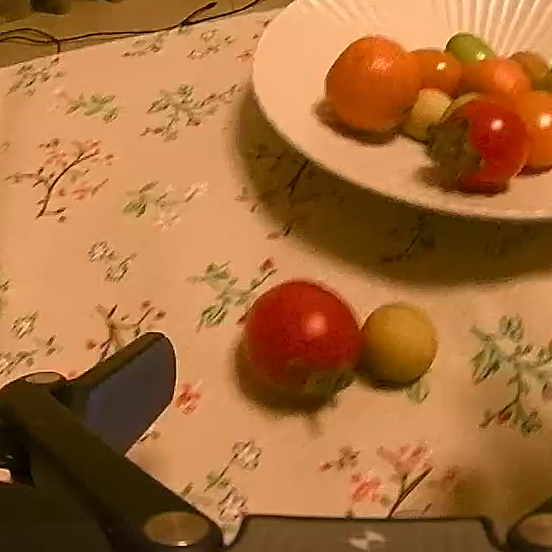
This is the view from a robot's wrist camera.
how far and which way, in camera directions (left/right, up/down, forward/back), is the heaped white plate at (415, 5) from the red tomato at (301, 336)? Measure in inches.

Right by 1.9 inches, then up by 6.1 inches, then forward by 6.2 inches

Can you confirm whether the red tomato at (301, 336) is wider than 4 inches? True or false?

False

